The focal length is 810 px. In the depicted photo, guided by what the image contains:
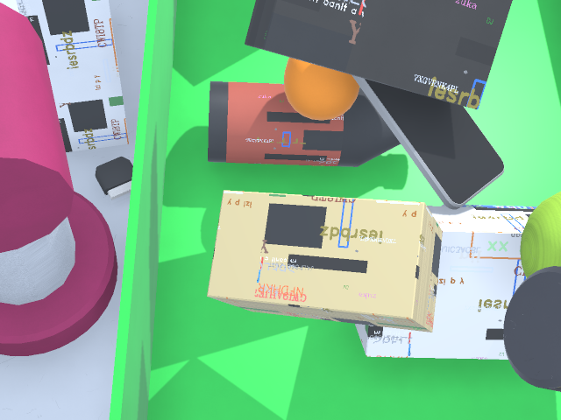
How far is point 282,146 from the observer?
65.7 cm

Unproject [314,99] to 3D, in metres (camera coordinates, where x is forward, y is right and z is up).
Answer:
(0.603, 0.025, 0.082)

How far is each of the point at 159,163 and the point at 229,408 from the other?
0.637 feet

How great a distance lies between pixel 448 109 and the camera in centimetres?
62.0

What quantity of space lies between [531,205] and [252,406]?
0.299 meters

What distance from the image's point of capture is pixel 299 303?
47.1 cm

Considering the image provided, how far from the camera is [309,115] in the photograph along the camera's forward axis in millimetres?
621

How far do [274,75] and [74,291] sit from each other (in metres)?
0.282

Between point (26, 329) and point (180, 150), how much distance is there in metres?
0.207

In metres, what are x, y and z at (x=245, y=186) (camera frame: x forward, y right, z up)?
(0.690, -0.029, 0.020)

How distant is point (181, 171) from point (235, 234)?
0.213m

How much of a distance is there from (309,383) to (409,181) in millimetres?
203

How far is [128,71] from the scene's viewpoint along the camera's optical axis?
744 millimetres

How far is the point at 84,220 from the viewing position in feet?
2.053

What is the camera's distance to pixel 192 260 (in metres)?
0.652

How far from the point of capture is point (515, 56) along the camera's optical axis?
786 mm

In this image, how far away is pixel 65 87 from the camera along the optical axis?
2.040ft

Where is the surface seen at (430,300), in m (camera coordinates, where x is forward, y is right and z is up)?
(0.507, 0.094, -0.056)
